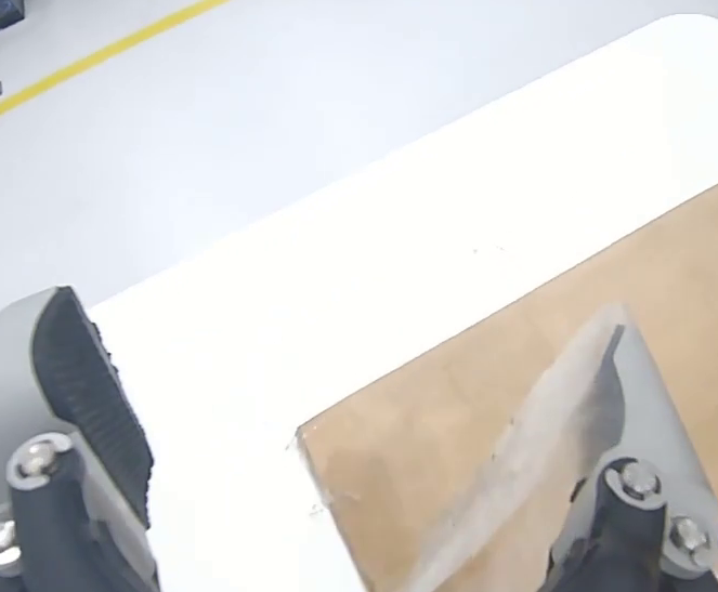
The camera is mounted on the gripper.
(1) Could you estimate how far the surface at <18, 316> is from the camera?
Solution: ~9.3 cm
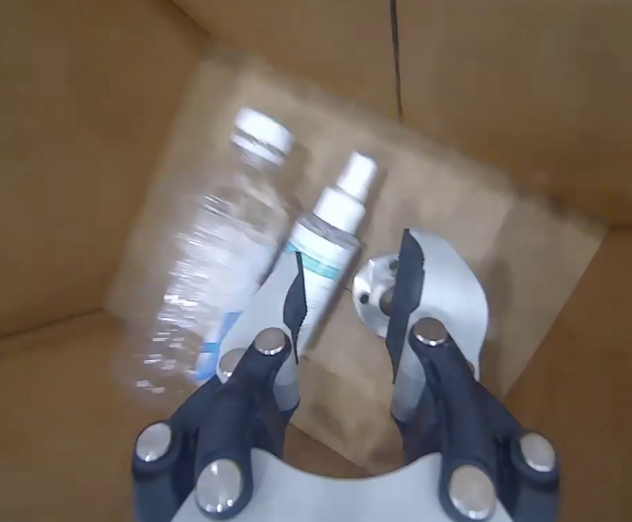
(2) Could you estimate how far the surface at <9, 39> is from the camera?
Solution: ~14.0 cm
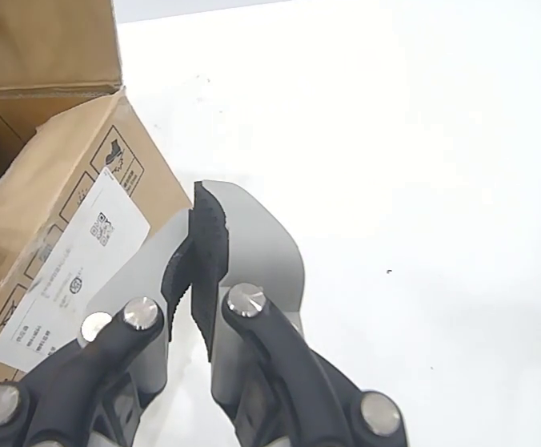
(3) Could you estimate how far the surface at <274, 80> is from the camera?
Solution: ~45.3 cm
